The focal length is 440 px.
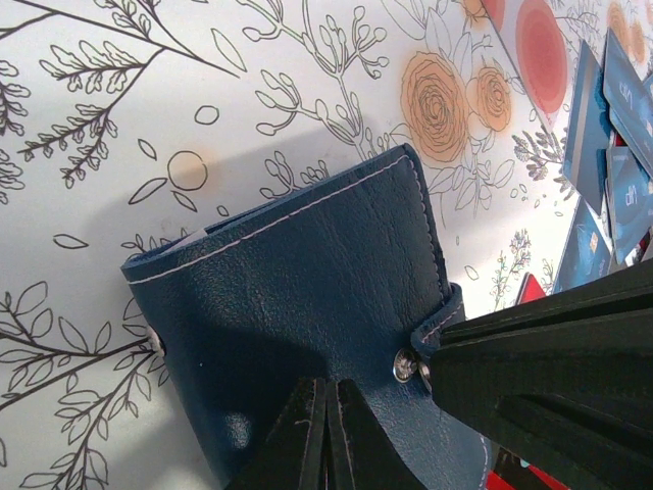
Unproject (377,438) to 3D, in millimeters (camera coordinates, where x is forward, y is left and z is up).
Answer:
(66, -8, -29)

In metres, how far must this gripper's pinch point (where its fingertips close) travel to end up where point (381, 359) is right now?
0.020

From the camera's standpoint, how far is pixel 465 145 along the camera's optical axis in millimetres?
166

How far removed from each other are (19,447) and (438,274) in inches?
3.92

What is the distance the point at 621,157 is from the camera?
0.269m

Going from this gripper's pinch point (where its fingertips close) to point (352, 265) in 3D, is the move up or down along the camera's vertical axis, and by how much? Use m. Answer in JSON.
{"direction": "up", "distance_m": 0.029}

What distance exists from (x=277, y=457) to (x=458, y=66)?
0.152 metres

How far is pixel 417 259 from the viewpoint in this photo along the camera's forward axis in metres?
0.116

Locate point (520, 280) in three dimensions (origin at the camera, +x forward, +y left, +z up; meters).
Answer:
(0.191, -0.084, -0.015)

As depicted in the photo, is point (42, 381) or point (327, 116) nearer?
point (42, 381)

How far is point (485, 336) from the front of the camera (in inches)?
3.95

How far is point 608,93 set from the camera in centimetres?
25.9

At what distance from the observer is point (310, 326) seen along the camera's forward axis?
9.6cm

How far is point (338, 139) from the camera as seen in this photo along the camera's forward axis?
124 millimetres

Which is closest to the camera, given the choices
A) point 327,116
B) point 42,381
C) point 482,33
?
point 42,381

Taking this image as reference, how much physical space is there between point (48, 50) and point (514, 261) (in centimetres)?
17.6

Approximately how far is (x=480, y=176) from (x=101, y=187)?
136 millimetres

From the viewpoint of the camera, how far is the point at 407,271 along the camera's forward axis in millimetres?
114

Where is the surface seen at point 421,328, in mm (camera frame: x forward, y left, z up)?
(115, -25, -22)

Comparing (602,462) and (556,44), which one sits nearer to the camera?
(602,462)

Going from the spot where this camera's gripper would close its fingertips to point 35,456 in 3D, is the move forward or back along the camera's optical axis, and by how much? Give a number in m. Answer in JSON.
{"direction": "back", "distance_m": 0.019}

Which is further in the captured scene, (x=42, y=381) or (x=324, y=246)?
(x=324, y=246)

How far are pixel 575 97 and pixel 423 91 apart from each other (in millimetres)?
133

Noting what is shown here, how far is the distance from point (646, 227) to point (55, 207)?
0.346m

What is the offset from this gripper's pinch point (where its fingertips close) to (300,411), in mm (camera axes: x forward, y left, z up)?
(-19, 5, 5)

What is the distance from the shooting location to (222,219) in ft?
0.330

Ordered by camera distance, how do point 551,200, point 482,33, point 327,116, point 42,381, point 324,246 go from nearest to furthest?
point 42,381 < point 324,246 < point 327,116 < point 482,33 < point 551,200
